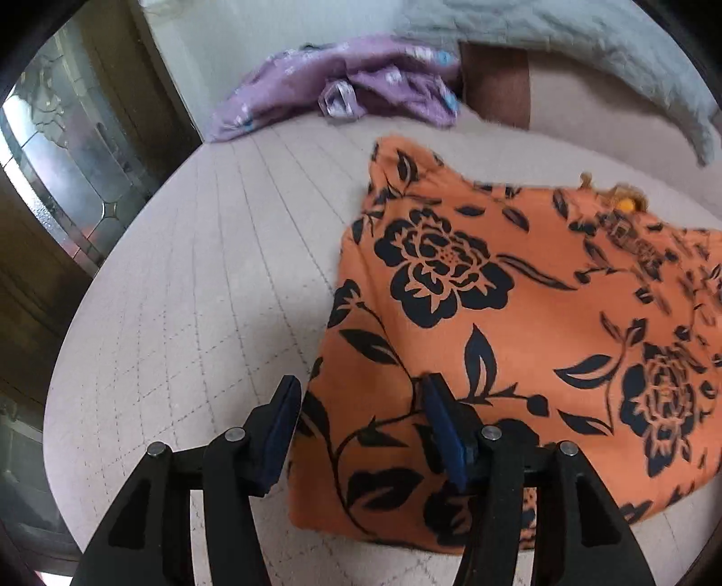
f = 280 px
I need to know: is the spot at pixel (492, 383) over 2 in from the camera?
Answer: Yes.
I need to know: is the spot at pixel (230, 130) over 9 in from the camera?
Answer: Yes.
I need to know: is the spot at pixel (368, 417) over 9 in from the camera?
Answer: No.
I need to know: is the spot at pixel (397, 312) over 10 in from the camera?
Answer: No.
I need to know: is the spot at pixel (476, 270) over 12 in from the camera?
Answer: No.
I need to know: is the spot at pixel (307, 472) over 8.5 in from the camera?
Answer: No.
